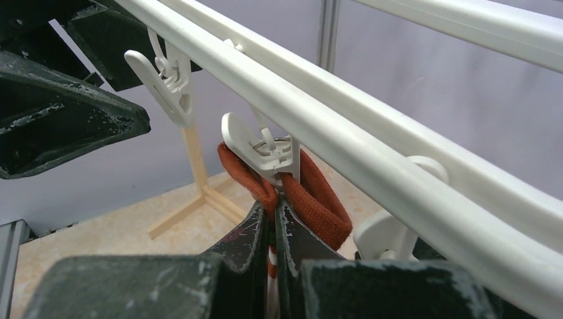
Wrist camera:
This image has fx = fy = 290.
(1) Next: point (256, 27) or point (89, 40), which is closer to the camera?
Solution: Pretty sure it's point (89, 40).
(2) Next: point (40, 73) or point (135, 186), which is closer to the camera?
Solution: Pretty sure it's point (40, 73).
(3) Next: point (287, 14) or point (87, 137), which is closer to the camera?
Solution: Pretty sure it's point (87, 137).
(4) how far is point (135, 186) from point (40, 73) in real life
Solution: Somewhere around 0.615 m.
